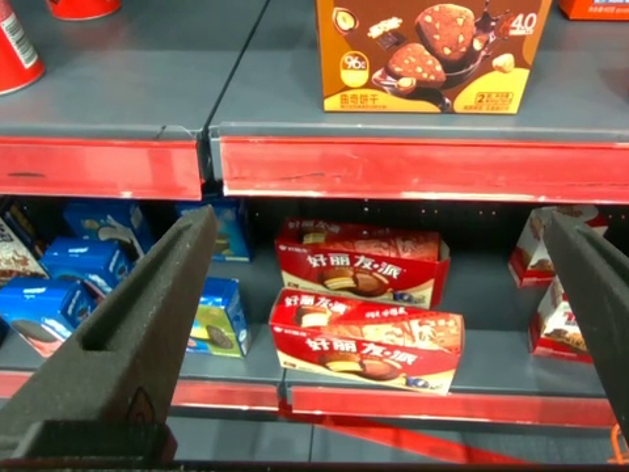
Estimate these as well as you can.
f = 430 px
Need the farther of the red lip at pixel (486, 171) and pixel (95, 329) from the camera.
red lip at pixel (486, 171)

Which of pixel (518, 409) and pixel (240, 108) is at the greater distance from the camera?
pixel (518, 409)

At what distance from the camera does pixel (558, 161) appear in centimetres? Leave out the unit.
26.6

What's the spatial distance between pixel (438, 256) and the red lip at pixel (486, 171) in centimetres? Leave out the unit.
27.5

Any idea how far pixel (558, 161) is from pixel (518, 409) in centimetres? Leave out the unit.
39.2

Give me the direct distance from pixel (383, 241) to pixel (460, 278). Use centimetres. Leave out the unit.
16.6

